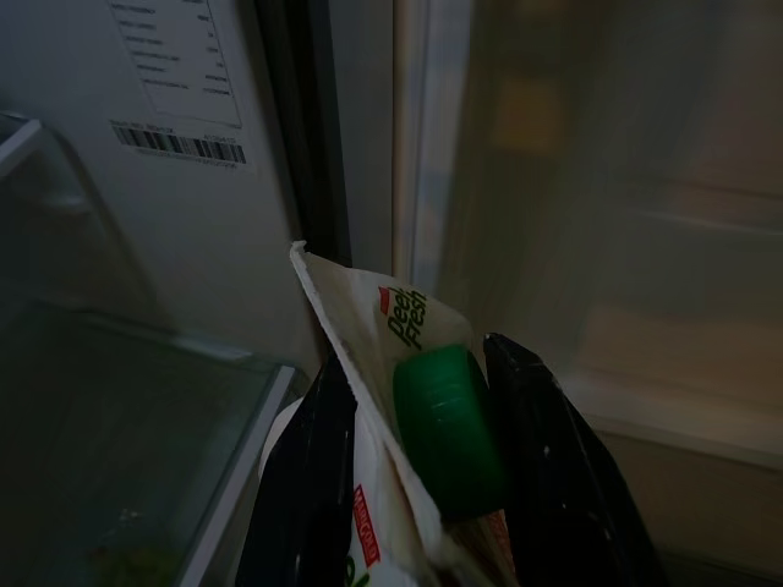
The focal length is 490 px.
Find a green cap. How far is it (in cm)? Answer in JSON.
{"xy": [447, 421], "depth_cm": 7.6}
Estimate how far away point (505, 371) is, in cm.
8.4
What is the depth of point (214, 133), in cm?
27.7
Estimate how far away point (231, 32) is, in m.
0.228
